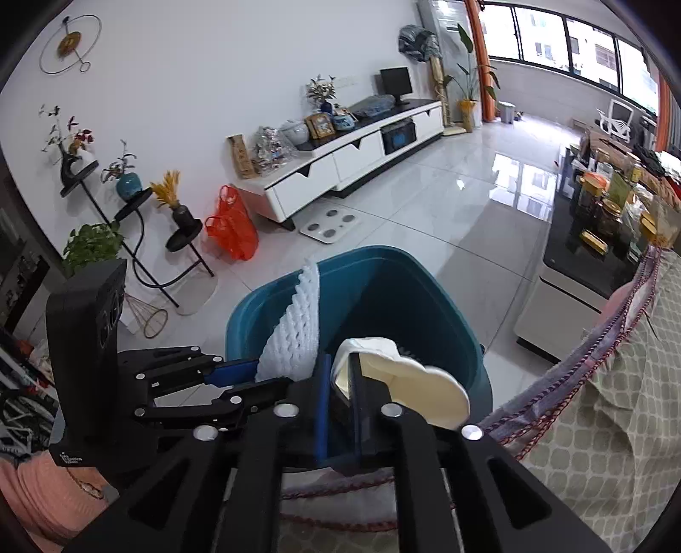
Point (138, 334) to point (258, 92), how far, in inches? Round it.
64 inches.

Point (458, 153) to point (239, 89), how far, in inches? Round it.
68 inches.

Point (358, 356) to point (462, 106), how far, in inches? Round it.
120 inches.

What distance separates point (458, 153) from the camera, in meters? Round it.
1.78 meters.

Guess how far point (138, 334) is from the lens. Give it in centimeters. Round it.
123 centimeters.

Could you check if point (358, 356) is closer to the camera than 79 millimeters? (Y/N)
N.

